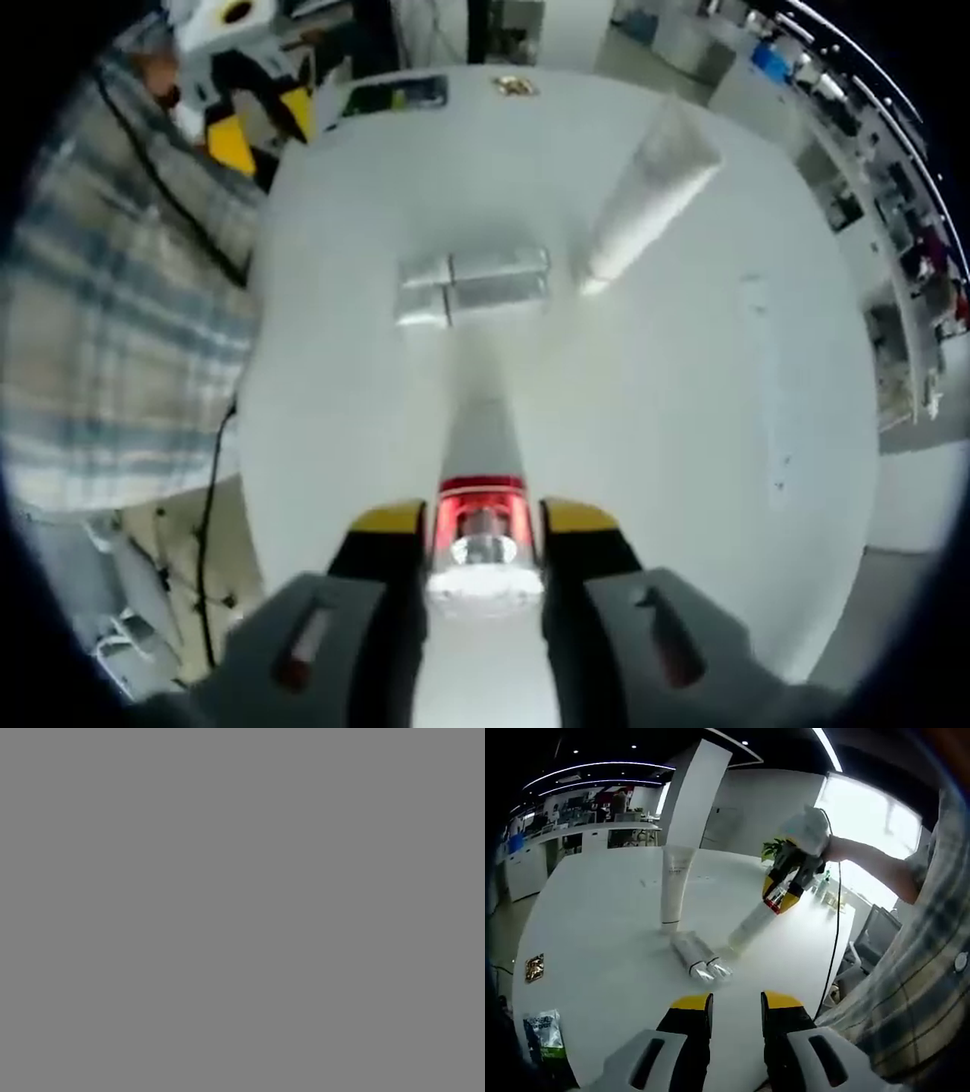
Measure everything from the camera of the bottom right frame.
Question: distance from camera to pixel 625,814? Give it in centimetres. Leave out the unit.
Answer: 205

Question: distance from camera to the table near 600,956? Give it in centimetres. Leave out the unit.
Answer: 21

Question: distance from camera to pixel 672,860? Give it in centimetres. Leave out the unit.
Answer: 24

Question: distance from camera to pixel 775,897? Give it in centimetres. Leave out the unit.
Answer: 31

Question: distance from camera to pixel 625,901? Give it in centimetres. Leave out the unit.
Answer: 36

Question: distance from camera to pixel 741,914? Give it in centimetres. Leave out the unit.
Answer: 50

